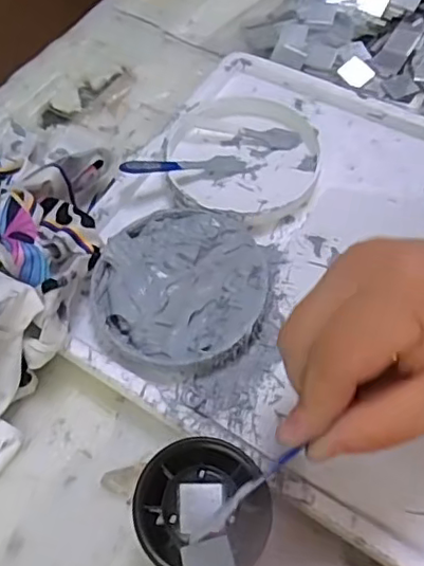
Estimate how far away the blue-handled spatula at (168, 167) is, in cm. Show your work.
Opposite edges: (119, 167), (248, 166)
True size ≈ 8.4 cm
Size in the image = sqrt((248 - 119)^2 + (167 - 166)^2) = 129 px
Focal length ≈ 630 px
Distance = focal length * true size / size in the image = 630 * 8.4 / 129 = 41.0 cm
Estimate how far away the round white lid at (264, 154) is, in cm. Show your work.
Opposite edges: (163, 157), (319, 157)
True size ≈ 10.2 cm
Size in the image = 319 - 163 = 156 px
Distance = focal length * true size / size in the image = 630 * 10.2 / 156 = 41.2 cm
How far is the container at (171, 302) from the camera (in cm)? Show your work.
Opposite edges: (89, 294), (272, 294)
True size ≈ 10.5 cm
Size in the image = 272 - 89 = 183 px
Distance = focal length * true size / size in the image = 630 * 10.5 / 183 = 36.1 cm
